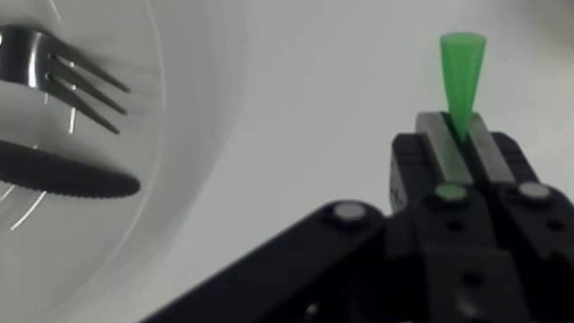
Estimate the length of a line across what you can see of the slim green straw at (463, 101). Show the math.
Real size ≈ 2.3 cm
Edge pixels: (463, 32), (463, 140)
Size in pixels = 140 - 32 = 108 px
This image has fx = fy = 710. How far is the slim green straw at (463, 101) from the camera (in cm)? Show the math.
Depth = focal length × real size / size in pixels = 710 × 2.3 / 108 = 15.1 cm
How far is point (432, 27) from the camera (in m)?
0.30
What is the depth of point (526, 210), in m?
0.12
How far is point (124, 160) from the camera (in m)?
0.28
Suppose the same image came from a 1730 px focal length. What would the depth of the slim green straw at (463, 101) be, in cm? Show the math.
Depth = focal length × real size / size in pixels = 1730 × 2.3 / 108 = 36.8 cm
